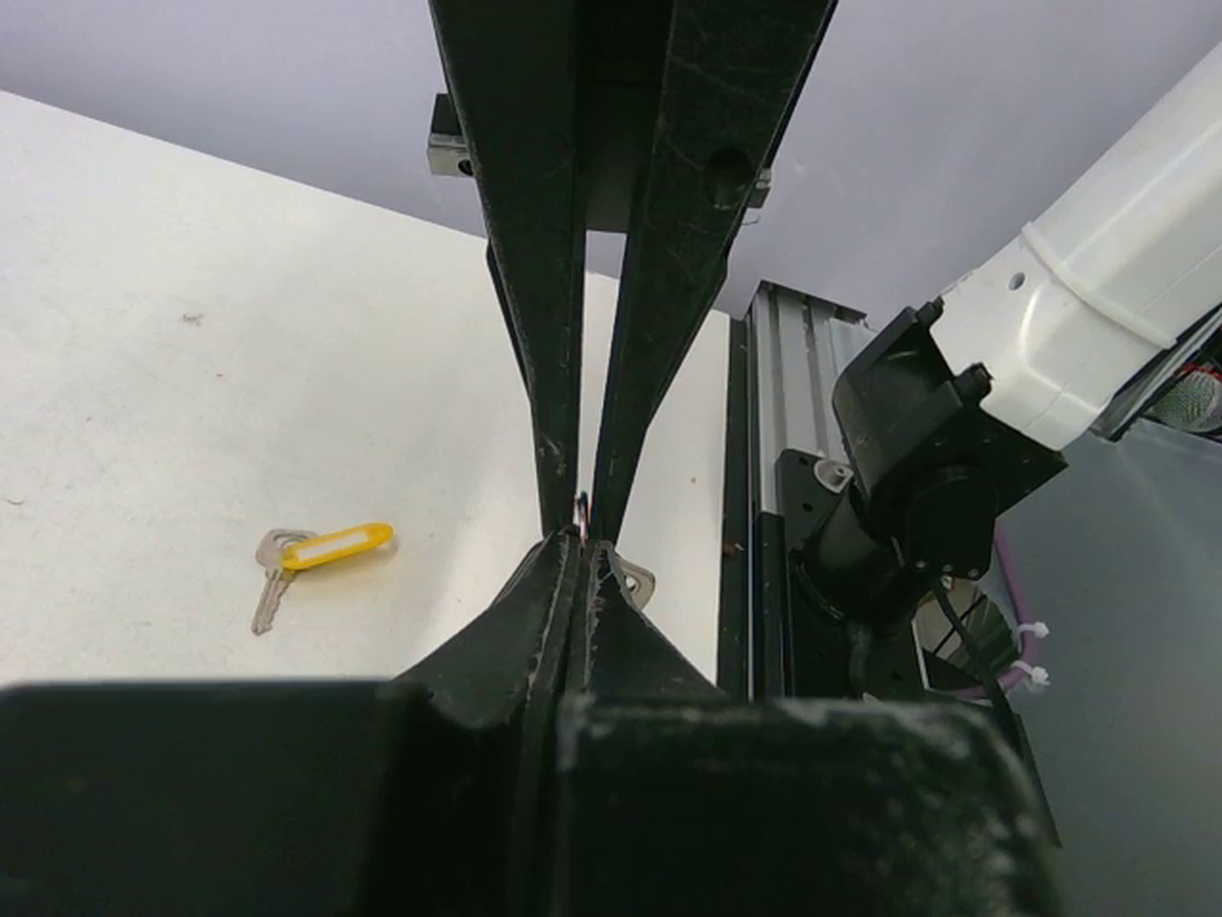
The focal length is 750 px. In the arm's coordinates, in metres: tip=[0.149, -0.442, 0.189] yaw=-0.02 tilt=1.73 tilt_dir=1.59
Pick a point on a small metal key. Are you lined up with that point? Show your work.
Small metal key: pixel (277, 539)
Where the gripper would land, going straight down: (466, 876)
Error right in the image ≈ -0.106 m
Error up in the image ≈ 0.127 m
Image right, in the arm's axes = (cos(yaw), sin(yaw)) = (cos(-0.02), sin(-0.02)) = (1.000, -0.020)
Image up, in the arm's axes = (-sin(yaw), cos(yaw)) = (0.020, 1.000)
Move = error right * image right + error up * image up = -0.106 * (1.000, -0.020) + 0.127 * (0.020, 1.000) = (-0.103, 0.129) m
New position = tip + move = (0.149, -0.442) + (-0.103, 0.129) = (0.046, -0.313) m
Length of the move = sqrt((-0.103)^2 + 0.129^2) = 0.165 m
Lined up (within 0.02 m)? 0.165 >= 0.02, so no
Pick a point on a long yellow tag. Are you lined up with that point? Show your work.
Long yellow tag: pixel (358, 539)
Where the gripper would land, going straight down: (466, 876)
Error right in the image ≈ -0.070 m
Error up in the image ≈ 0.124 m
Image right, in the arm's axes = (cos(yaw), sin(yaw)) = (cos(-0.02), sin(-0.02)) = (1.000, -0.020)
Image up, in the arm's axes = (-sin(yaw), cos(yaw)) = (0.020, 1.000)
Move = error right * image right + error up * image up = -0.070 * (1.000, -0.020) + 0.124 * (0.020, 1.000) = (-0.068, 0.125) m
New position = tip + move = (0.149, -0.442) + (-0.068, 0.125) = (0.081, -0.317) m
Length of the move = sqrt((-0.068)^2 + 0.125^2) = 0.142 m
Lined up (within 0.02 m)? 0.142 >= 0.02, so no
